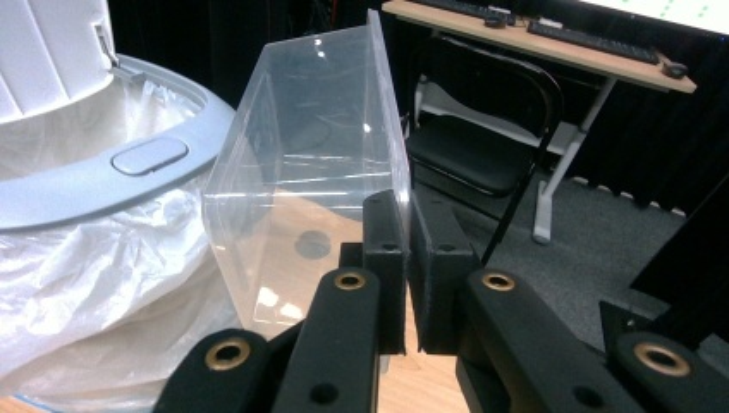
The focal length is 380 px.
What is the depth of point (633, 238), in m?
1.706
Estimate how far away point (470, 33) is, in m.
1.247
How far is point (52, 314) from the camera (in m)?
0.176
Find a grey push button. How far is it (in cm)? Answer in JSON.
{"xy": [159, 152], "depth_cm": 21.2}
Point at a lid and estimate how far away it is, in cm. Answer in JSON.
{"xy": [57, 40], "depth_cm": 27.5}
